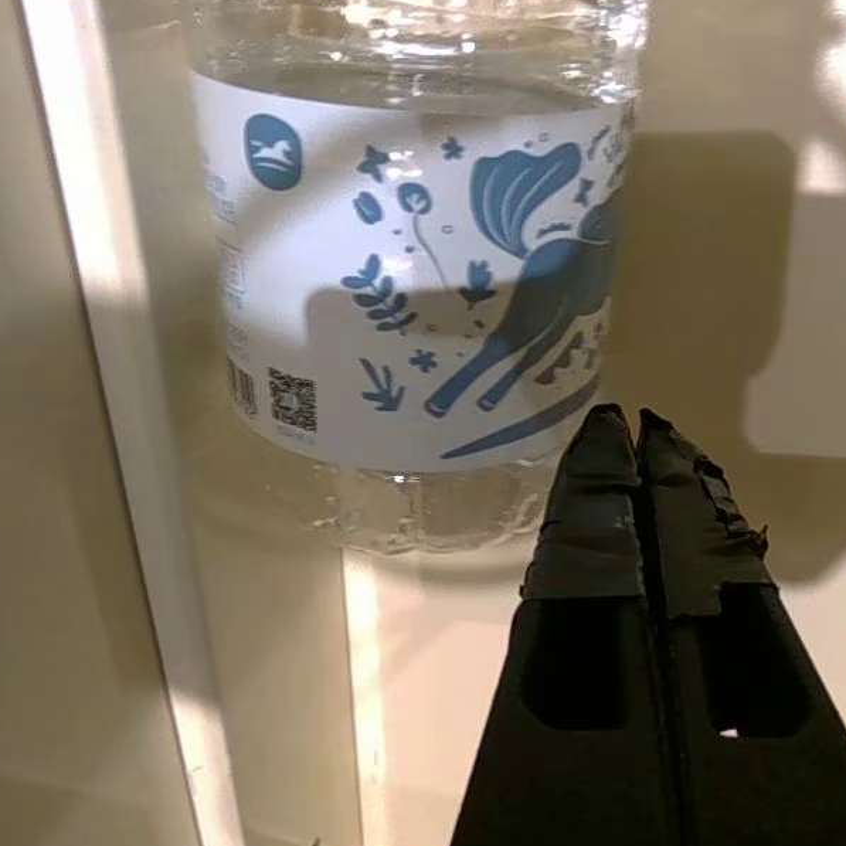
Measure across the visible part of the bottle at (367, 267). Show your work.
Actual size: about 6.1 cm
Edge pixels: (220, 267), (611, 267)
Apparent size = 611 - 220 = 391 px
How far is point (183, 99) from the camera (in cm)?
13.8
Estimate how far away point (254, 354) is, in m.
0.144
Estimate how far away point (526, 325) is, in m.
0.140
